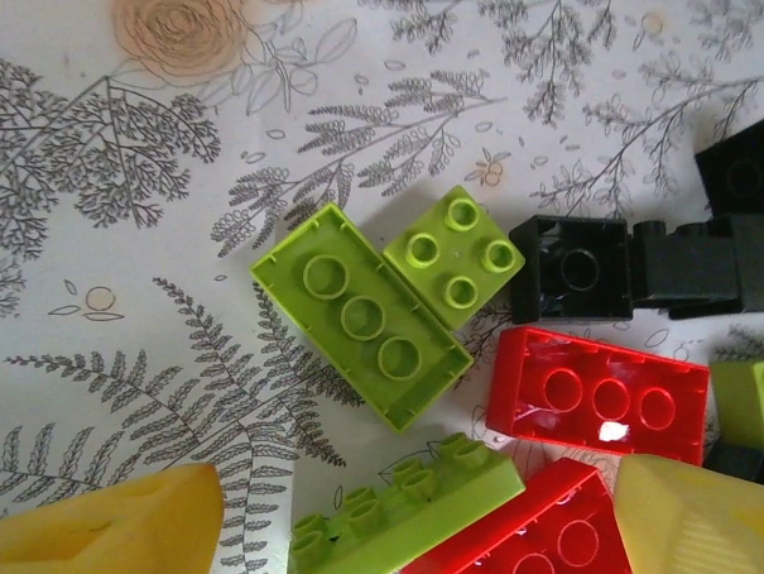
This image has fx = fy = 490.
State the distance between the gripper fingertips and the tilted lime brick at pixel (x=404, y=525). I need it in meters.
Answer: Approx. 0.033 m
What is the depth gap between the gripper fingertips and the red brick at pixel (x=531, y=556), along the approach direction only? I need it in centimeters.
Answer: Approx. 2.3 cm
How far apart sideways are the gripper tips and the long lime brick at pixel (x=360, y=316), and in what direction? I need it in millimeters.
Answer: 16 mm to the left
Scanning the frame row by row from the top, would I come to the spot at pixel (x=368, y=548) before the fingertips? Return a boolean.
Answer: False
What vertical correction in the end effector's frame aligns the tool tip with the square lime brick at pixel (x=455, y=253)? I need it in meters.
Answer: 0.023 m up
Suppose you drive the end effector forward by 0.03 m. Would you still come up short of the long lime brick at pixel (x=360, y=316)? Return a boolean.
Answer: True
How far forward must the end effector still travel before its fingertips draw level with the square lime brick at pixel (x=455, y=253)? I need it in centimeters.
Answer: Approx. 6.6 cm
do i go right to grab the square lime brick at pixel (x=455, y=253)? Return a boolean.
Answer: True
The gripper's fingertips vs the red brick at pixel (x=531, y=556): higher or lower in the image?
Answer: Higher
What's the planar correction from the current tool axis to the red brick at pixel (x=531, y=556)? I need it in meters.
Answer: 0.033 m to the right, 0.052 m down
